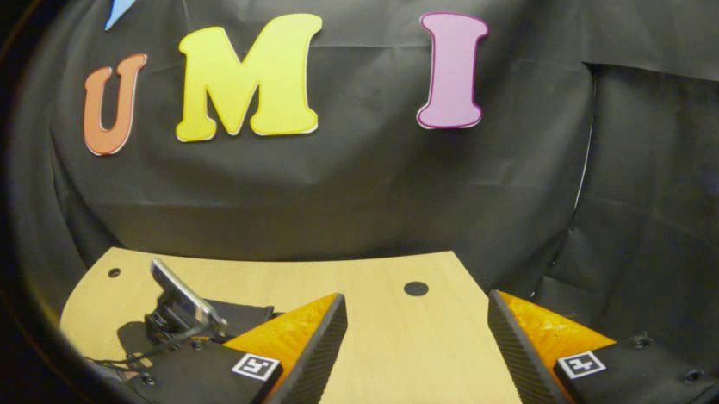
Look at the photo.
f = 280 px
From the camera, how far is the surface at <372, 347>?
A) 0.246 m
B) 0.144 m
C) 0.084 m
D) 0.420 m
D

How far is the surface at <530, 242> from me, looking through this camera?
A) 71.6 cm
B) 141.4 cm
A

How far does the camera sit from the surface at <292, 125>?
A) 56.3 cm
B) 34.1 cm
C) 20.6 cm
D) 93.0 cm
A

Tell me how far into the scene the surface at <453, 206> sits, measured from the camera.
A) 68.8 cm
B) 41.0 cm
A

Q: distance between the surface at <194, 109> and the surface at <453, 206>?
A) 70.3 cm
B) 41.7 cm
A

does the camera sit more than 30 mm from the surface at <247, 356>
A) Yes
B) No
A

